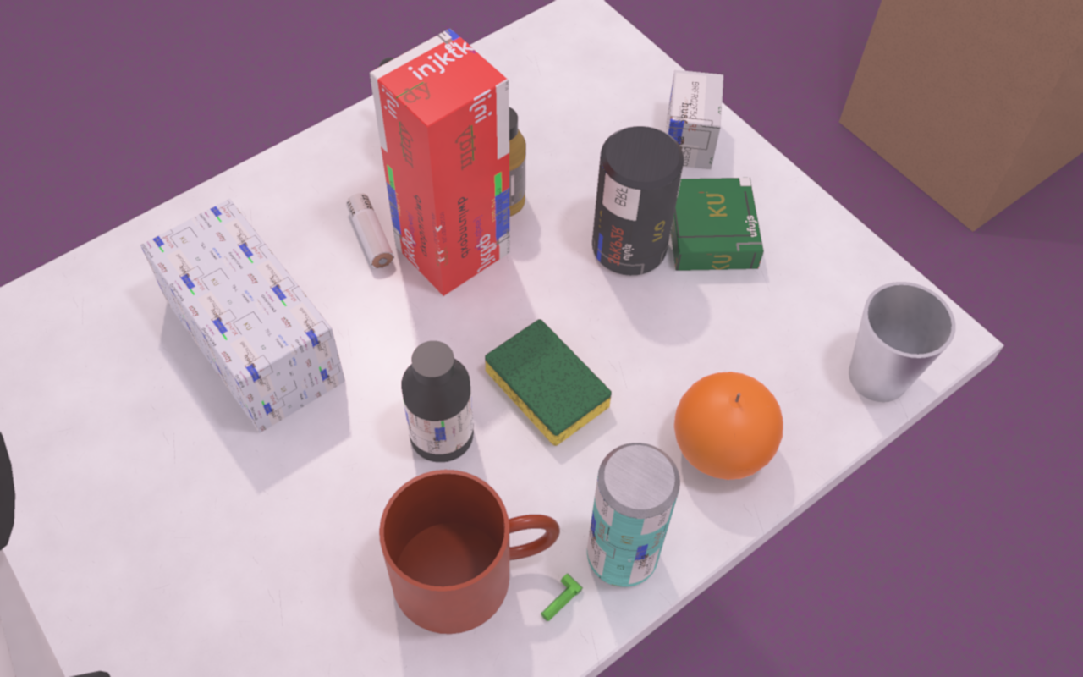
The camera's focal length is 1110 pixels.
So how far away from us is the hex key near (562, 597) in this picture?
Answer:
About 79.5cm.
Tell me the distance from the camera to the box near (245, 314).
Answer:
About 83.2cm.
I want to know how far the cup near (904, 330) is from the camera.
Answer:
About 88.8cm.
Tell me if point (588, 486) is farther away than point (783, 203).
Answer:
Nope.
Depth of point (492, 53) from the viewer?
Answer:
About 109.8cm.
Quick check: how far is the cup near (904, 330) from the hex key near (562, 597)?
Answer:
About 34.8cm.
